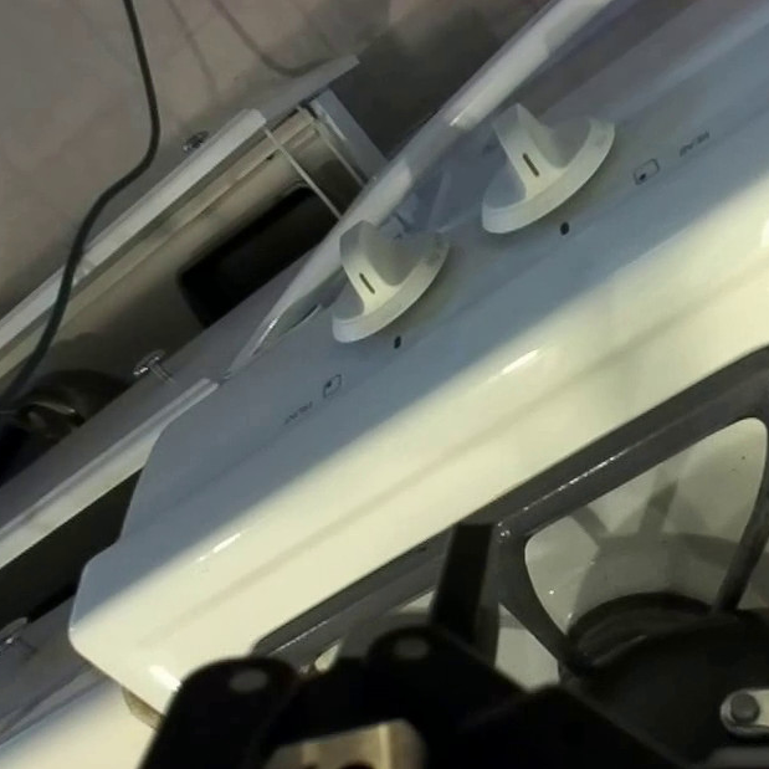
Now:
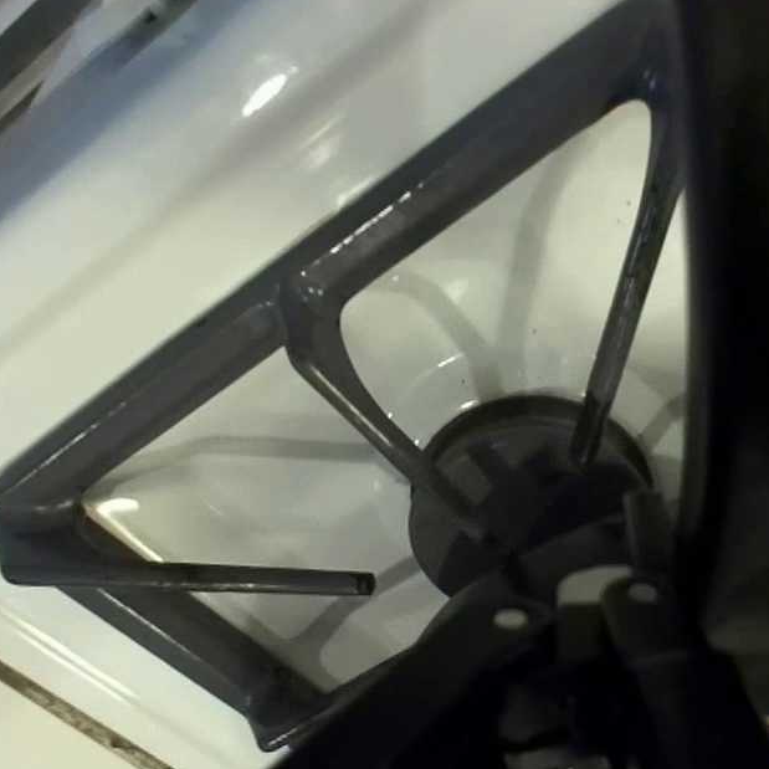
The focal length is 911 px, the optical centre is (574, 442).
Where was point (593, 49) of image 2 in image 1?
[725, 386]
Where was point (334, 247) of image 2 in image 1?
[525, 506]
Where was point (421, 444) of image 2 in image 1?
[565, 626]
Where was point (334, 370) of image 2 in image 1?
[521, 595]
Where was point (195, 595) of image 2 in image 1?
hidden
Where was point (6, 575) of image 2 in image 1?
hidden
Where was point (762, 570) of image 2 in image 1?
moved
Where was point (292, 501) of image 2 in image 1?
hidden
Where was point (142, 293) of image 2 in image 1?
[382, 529]
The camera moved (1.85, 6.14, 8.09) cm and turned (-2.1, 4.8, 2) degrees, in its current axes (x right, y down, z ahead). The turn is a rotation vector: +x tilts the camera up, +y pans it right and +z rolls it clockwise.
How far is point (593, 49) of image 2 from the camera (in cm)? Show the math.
Match in image 1: (725, 386)
Lens distortion: small
Corrected for the turn = (725, 386) rotated by (2.1, -4.8, -2) degrees = (645, 349)
Disparity in y = 349 - 49 = 300 px
Pixels from centre = 349 - 442 = -93 px
Depth = (focal length · move down - pixels from centre · move ahead) / disparity = (911 · 6.14 - (-93) · 8.09) / 300 = (5593.54 - (-752.37)) / 300 = 6345.91 / 300 = 21.2 cm
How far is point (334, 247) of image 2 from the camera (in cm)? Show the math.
Match in image 1: (525, 506)
Lens distortion: small
Corrected for the turn = (525, 506) rotated by (2.1, -4.8, -2) degrees = (450, 476)
Disparity in y = 476 - 247 = 229 px
Pixels from centre = 476 - 442 = 34 px
Depth = (focal length · move down - pixels from centre · move ahead) / disparity = (911 · 6.14 - 34 · 8.09) / 229 = (5593.54 - 275.06) / 229 = 5318.48 / 229 = 23.2 cm
